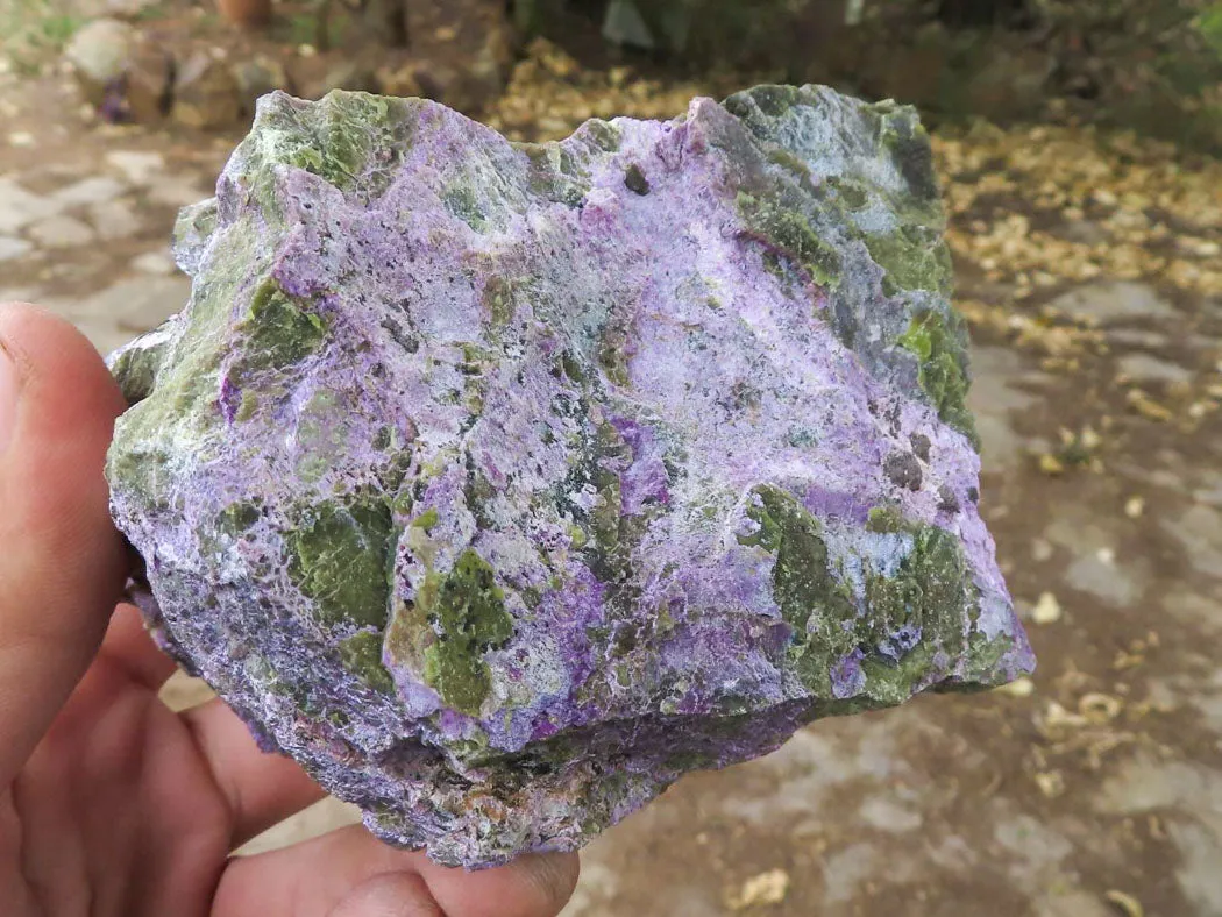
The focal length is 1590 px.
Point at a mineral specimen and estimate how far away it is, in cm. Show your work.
Position in the image: (562, 453)
Edge pixels: (115, 497), (966, 416)
Size in the image = sqrt((966 - 115)^2 + (497 - 416)^2) = 855 px
True size ≈ 10.8 cm
Depth = focal length * true size / size in the image = 1590 * 10.8 / 855 = 20.1 cm
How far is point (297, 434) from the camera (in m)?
0.185
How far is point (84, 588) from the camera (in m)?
0.214
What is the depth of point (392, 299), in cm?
19.3
